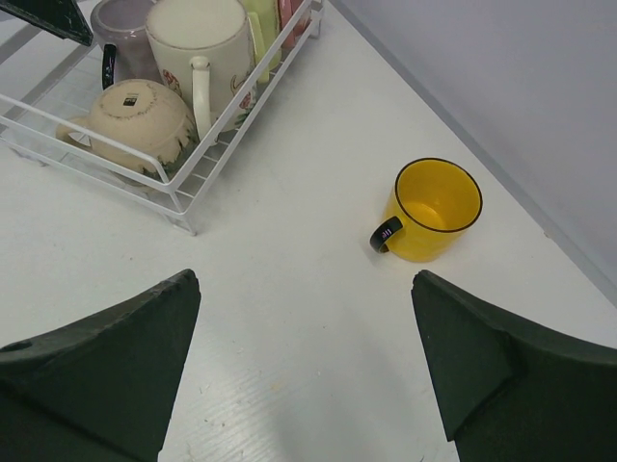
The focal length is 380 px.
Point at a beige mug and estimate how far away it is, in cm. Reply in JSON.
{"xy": [202, 38], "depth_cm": 35.6}
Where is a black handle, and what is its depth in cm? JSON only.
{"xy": [392, 225], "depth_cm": 36.5}
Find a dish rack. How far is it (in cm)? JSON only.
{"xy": [69, 89], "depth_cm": 52.5}
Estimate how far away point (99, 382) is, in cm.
7.8
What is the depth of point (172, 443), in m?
0.335
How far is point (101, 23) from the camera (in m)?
0.397
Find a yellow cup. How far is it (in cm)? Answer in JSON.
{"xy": [434, 206], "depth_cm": 44.5}
